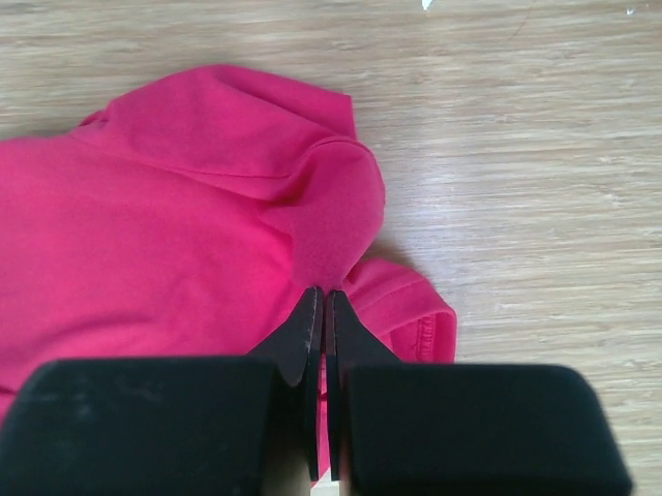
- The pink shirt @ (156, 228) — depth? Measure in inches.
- 9.8 inches.
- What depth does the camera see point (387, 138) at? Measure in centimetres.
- 24.5 centimetres.
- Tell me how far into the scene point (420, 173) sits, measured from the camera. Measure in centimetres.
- 25.1 centimetres.
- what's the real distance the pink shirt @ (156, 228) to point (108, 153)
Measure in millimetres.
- 51 millimetres.
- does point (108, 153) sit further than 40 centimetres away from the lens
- No.
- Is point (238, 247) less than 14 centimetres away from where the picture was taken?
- No.
